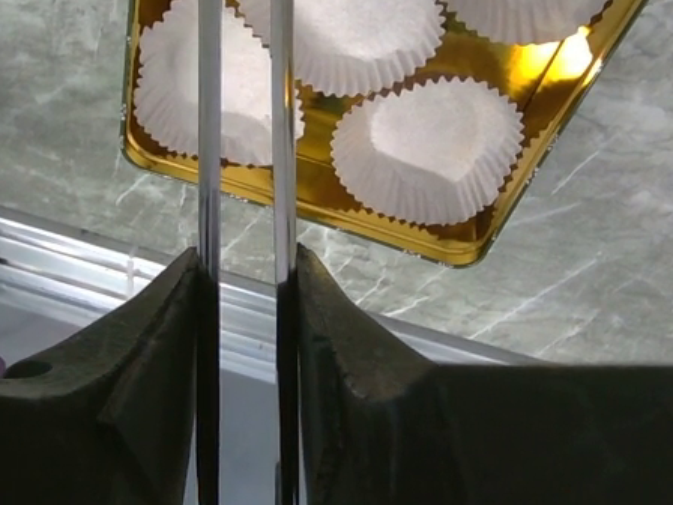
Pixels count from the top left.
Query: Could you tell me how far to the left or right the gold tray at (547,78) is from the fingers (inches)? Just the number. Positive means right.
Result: 4.8
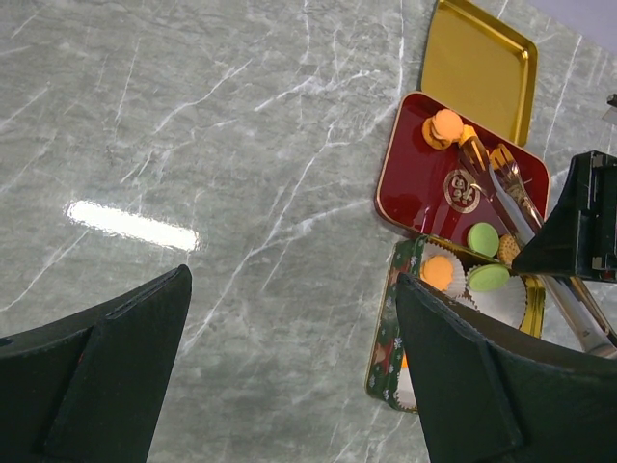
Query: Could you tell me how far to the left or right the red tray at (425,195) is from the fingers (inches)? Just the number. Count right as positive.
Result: 5.6
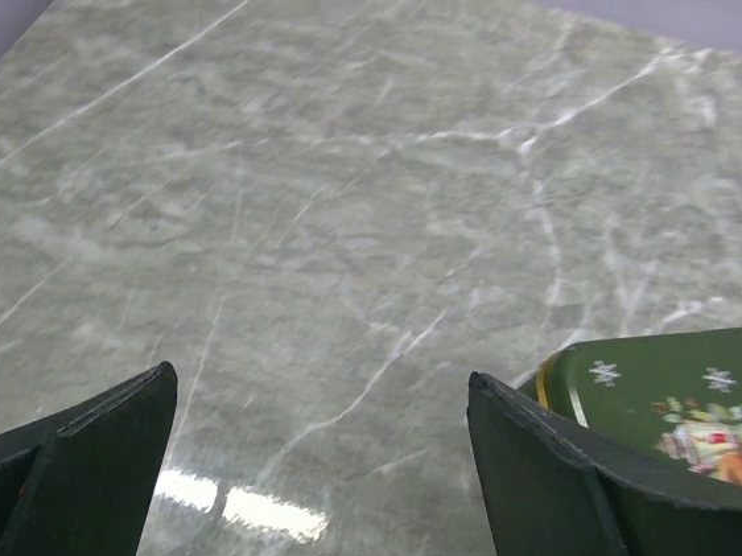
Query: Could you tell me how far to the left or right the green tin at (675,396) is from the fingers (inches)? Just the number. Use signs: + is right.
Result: 4.8
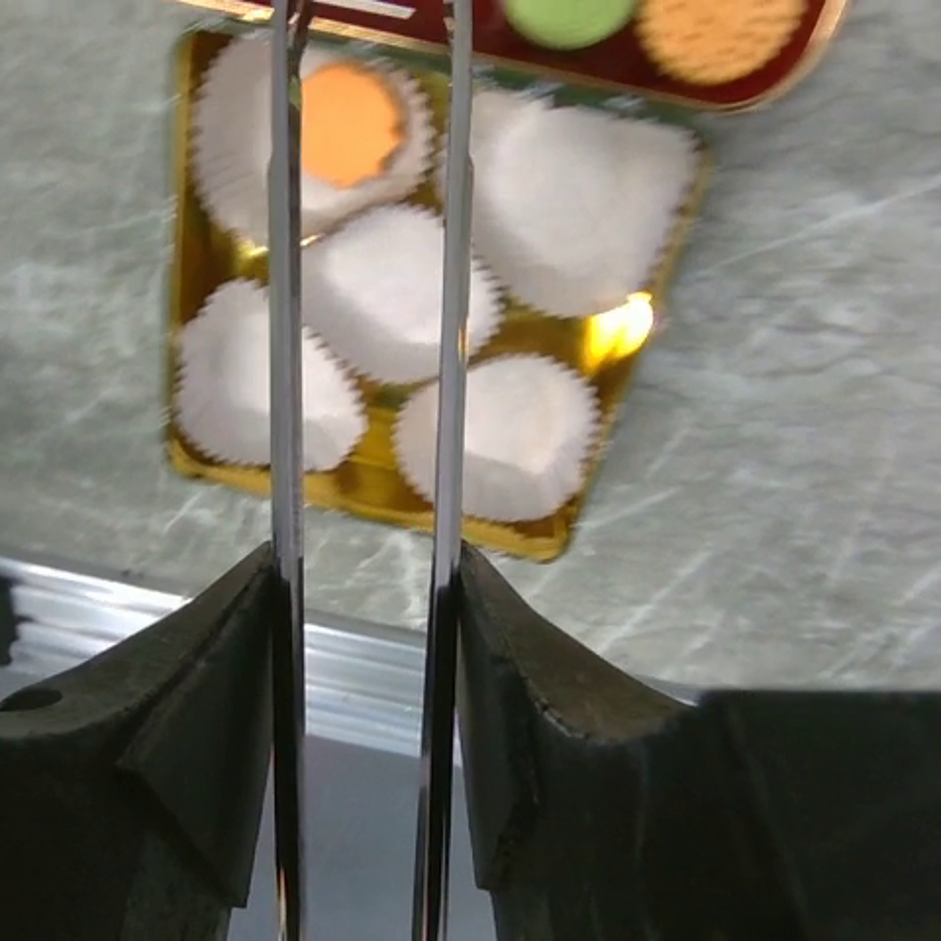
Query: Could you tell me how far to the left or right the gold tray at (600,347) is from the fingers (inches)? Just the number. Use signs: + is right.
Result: 3.2
